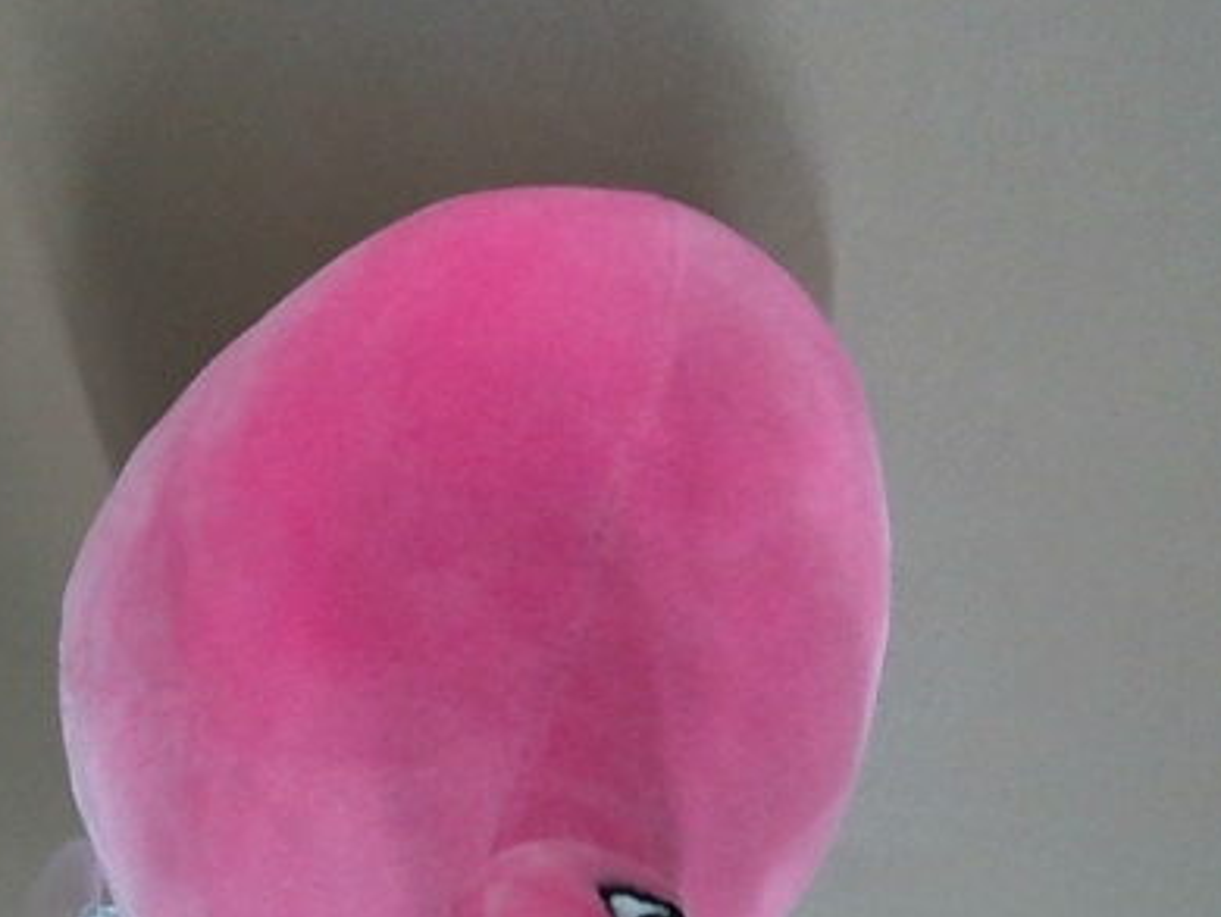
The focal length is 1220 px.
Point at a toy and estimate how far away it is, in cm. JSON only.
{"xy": [502, 586], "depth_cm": 15.6}
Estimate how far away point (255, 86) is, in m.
0.216
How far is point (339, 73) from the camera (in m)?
0.214
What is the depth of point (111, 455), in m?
0.262
